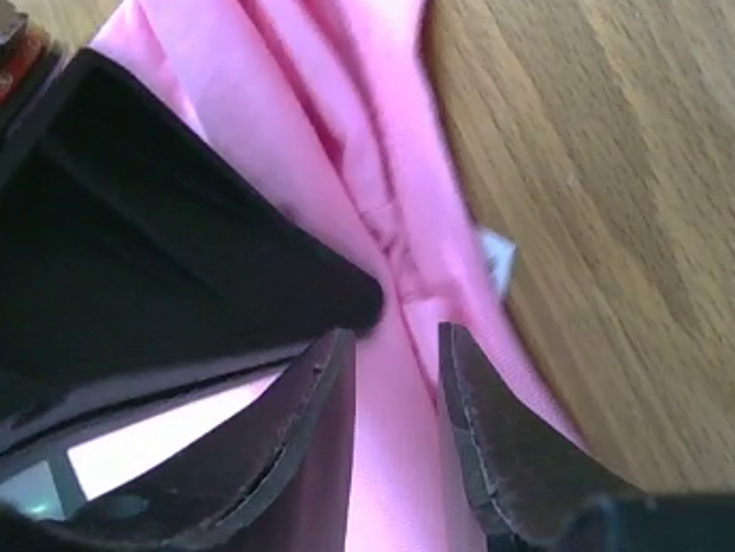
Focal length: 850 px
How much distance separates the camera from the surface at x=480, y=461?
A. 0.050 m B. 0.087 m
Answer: B
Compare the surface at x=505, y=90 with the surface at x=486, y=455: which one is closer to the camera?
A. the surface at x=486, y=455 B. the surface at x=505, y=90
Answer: A
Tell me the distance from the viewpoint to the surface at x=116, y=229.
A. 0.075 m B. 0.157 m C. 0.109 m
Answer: B
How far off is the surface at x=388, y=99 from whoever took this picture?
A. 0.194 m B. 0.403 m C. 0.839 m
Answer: A
